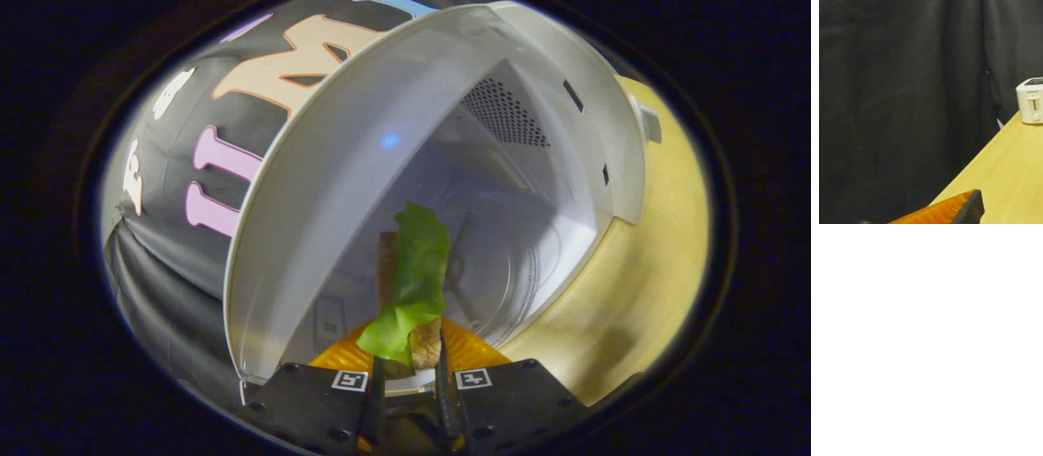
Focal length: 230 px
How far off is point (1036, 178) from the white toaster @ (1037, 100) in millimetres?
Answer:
304 mm
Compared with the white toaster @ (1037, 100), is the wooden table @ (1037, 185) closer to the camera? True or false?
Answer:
true
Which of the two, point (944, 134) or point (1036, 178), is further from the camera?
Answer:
point (944, 134)
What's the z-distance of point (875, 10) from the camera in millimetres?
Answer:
574 mm
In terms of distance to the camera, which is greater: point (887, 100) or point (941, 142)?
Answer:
point (941, 142)
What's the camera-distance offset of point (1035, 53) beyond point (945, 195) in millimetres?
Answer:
323 mm
